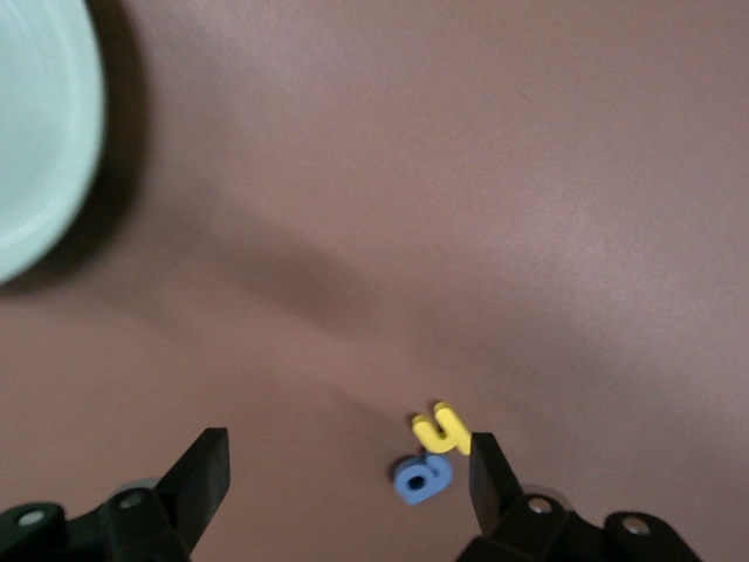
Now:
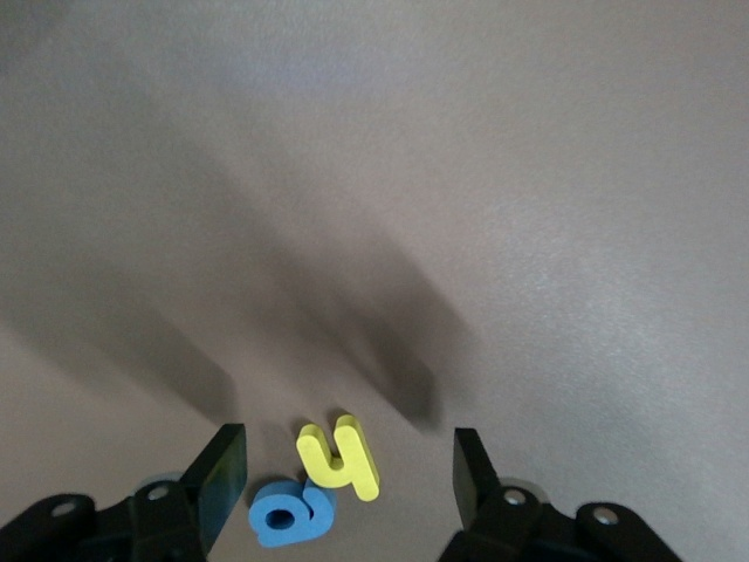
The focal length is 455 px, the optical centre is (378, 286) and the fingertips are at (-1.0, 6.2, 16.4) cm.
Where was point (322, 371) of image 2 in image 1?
[415, 374]
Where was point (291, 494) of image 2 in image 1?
[420, 464]
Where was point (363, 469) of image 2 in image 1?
[461, 434]
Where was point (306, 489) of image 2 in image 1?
[428, 458]
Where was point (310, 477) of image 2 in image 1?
[427, 449]
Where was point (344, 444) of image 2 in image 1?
[444, 421]
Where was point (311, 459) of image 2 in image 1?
[426, 437]
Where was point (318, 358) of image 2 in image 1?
[412, 370]
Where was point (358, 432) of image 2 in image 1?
[450, 411]
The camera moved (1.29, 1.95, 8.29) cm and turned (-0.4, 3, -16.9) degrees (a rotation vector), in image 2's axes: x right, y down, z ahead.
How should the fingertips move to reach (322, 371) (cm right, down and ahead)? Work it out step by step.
Match in image 1: (415, 374)
Lens distortion: small
Without the rotation = (415, 374) rotated by (0.4, -3, 16.9) degrees = (365, 374)
Disparity in x = 365 - 322 = 43 px
Pixels from centre = 365 - 378 = -13 px
Depth = (focal length * move right - pixels from centre * move ahead) / disparity = (455 * 1.29 - (-13) * 8.29) / 43 = (586.95 - (-107.77)) / 43 = 694.72 / 43 = 16.2 cm
Right of the camera = (x - centre x) * depth / focal length = (322 - 378) * 16.2 / 455 = -2.0 cm
Down from the camera = (y - centre y) * depth / focal length = (371 - 286) * 16.2 / 455 = 3.0 cm
Offset = (right, down, depth) - fingertips = (-2.0, 3.0, 16.2) - (-1.0, 6.2, 16.4) = (-1.0, -3.2, -0.2) cm
Between the fingers? no
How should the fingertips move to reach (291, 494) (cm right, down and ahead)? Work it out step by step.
Match in image 1: (420, 464)
Lens distortion: small
Without the rotation = (420, 464) rotated by (0.4, -3, 16.9) degrees = (343, 461)
Disparity in x = 343 - 291 = 52 px
Pixels from centre = 343 - 378 = -35 px
Depth = (focal length * move right - pixels from centre * move ahead) / disparity = (455 * 1.29 - (-35) * 8.29) / 52 = (586.95 - (-290.15)) / 52 = 877.1 / 52 = 16.9 cm
Right of the camera = (x - centre x) * depth / focal length = (291 - 378) * 16.9 / 455 = -3.2 cm
Down from the camera = (y - centre y) * depth / focal length = (494 - 286) * 16.9 / 455 = 7.7 cm
Offset = (right, down, depth) - fingertips = (-3.2, 7.7, 16.9) - (-1.0, 6.2, 16.4) = (-2.2, 1.5, 0.5) cm
Between the fingers? maybe
